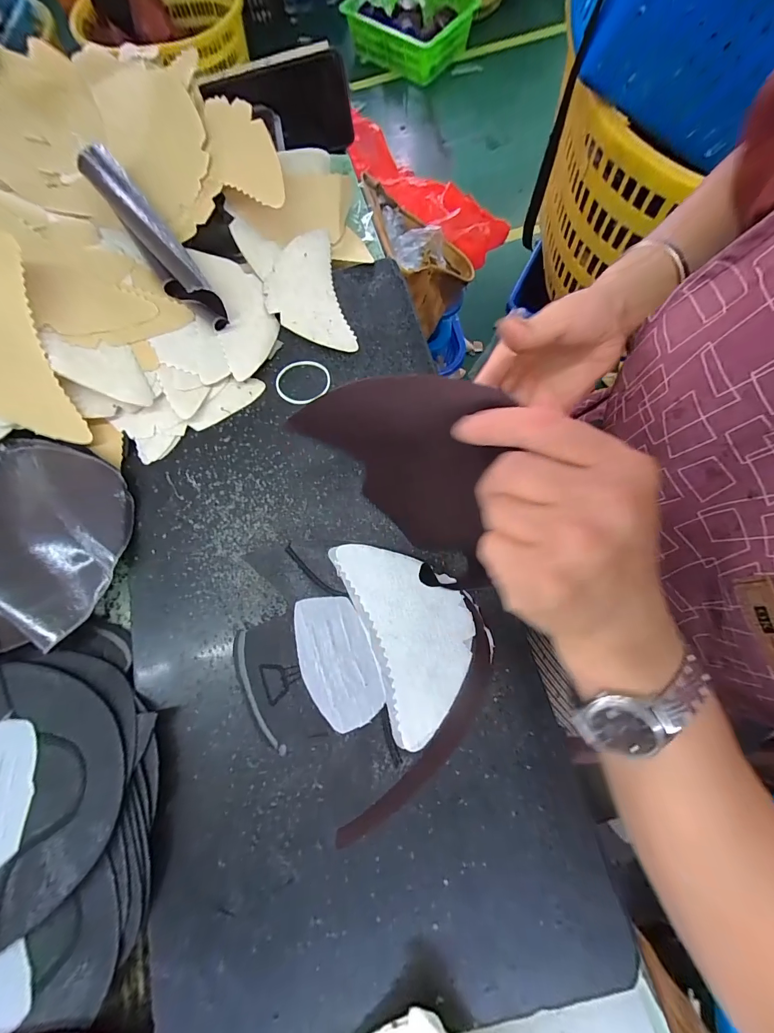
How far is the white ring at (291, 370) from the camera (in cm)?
34.0
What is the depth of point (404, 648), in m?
0.273
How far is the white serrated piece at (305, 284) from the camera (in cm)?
36.3
